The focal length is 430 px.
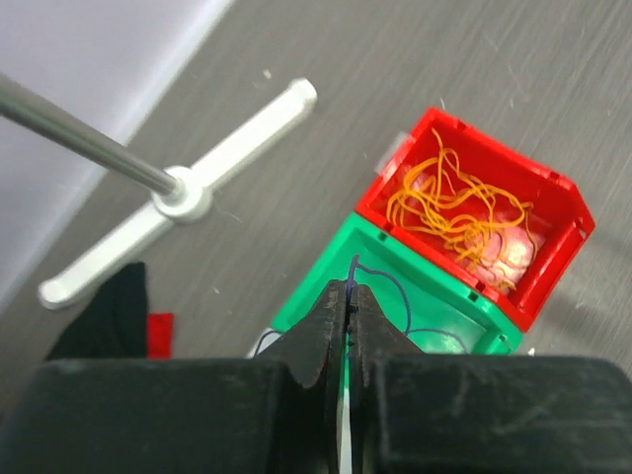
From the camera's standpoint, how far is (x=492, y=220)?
39.8cm

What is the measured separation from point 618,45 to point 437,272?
1.092 ft

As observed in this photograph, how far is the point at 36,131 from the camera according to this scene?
298 millimetres

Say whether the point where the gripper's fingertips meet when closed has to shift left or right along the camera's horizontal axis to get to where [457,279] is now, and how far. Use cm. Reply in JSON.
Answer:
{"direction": "right", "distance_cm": 10.4}

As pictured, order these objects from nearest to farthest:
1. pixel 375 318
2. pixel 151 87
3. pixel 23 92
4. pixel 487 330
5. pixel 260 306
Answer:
pixel 375 318, pixel 23 92, pixel 487 330, pixel 260 306, pixel 151 87

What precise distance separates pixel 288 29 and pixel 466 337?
1.360ft

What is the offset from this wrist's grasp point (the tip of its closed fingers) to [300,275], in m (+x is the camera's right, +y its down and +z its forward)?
(-0.025, 0.021, 0.301)

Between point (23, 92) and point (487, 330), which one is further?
point (487, 330)

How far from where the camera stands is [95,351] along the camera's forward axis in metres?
0.454

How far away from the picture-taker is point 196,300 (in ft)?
1.544

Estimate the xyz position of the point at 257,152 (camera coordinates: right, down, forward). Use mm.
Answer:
(-65, -95, 490)

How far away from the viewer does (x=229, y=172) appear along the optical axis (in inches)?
19.14

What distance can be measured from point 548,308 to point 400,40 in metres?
0.336

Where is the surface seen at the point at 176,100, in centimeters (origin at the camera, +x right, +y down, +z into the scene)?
(-17.1, -16.8, 54.1)

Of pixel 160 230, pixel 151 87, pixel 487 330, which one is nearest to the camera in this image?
pixel 487 330

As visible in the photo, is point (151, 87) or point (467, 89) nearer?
point (467, 89)

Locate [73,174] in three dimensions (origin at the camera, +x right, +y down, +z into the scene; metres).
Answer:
(-0.288, -0.075, 0.533)

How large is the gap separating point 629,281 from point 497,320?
0.503 feet

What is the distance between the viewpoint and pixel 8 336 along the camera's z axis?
517 mm

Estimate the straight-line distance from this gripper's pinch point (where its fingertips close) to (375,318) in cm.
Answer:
4.1

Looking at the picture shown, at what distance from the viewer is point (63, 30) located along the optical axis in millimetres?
443

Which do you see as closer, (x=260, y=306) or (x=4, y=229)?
(x=260, y=306)

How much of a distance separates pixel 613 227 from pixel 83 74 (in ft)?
1.874

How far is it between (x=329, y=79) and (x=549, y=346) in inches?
14.51

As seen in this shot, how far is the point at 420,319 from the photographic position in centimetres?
40.8

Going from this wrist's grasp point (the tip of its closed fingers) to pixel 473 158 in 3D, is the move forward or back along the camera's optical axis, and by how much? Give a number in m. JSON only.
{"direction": "forward", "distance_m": 0.230}

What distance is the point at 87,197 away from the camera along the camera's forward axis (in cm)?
53.9
